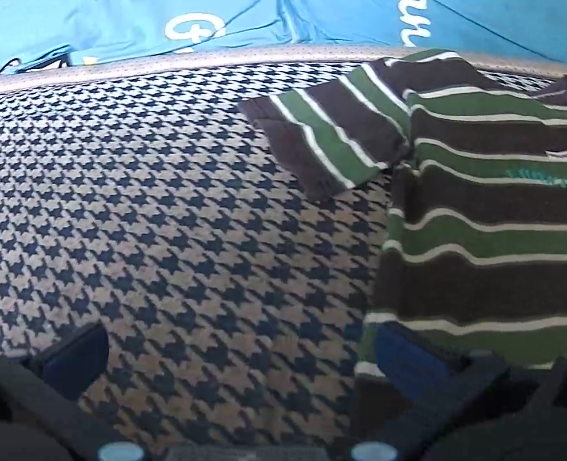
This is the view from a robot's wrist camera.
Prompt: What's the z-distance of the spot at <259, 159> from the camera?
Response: 14.2 inches.

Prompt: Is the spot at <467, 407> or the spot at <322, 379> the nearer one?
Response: The spot at <467, 407>.

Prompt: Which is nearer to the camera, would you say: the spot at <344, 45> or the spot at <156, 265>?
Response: The spot at <156, 265>.

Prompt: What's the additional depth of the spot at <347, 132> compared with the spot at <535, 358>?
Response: 6.8 inches.

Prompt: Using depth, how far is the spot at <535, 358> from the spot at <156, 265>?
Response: 9.6 inches.

